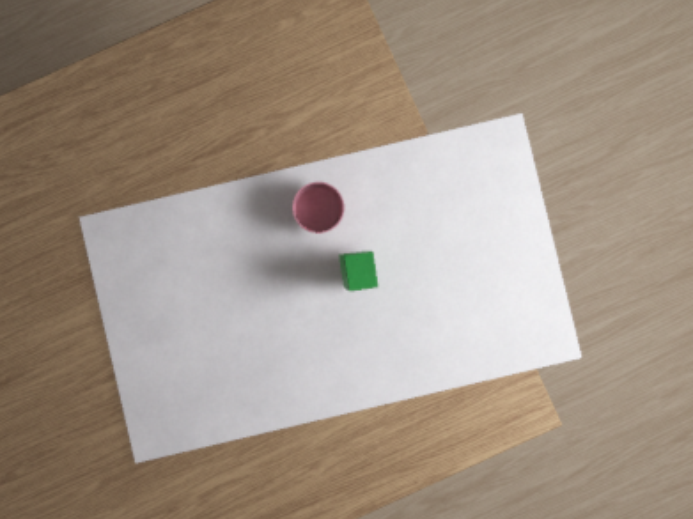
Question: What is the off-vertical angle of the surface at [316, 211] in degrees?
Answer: Approx. 90 deg

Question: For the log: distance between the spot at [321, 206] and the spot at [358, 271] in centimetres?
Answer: Approx. 13.0 centimeters

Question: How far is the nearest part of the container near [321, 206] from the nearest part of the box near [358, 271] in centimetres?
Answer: Approx. 3.3 centimeters

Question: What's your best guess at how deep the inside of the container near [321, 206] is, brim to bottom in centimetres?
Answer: Approx. 4.8 centimeters

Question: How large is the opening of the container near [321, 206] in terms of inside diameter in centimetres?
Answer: Approx. 6.1 centimeters

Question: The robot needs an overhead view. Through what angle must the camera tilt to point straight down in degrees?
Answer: Approx. 4 deg

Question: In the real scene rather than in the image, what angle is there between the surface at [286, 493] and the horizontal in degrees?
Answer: Approx. 0 deg

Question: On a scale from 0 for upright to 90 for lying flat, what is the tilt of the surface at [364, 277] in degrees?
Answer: Approx. 90 deg

